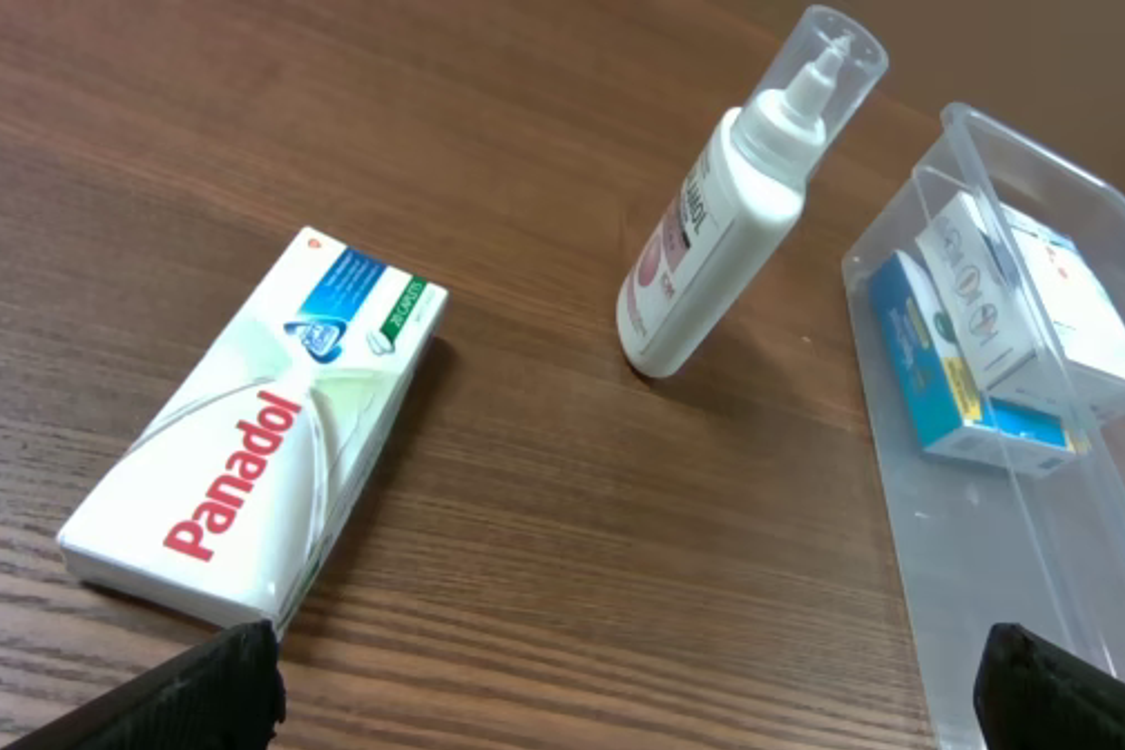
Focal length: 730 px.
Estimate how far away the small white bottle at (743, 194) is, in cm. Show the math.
Physical span ≈ 4.0 cm
Edge pixels: (694, 164), (793, 224)
Apparent span = √((793 − 694)² + (224 − 164)²) = 116 px
Depth = focal length × physical span ÷ apparent span = 730 × 4.0 ÷ 116 = 25.2 cm
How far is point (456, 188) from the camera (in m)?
0.315
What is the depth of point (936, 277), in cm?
32.2
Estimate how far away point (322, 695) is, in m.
0.187
